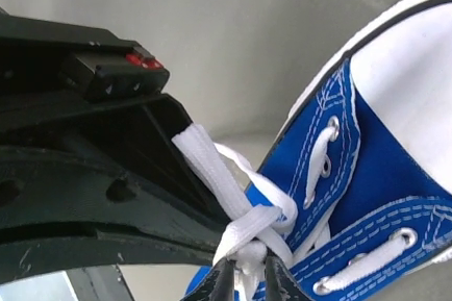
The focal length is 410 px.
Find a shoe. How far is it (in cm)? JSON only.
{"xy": [422, 139], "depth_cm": 13.0}
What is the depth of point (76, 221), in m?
0.116
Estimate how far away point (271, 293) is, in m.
0.109
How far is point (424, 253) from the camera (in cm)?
14.5
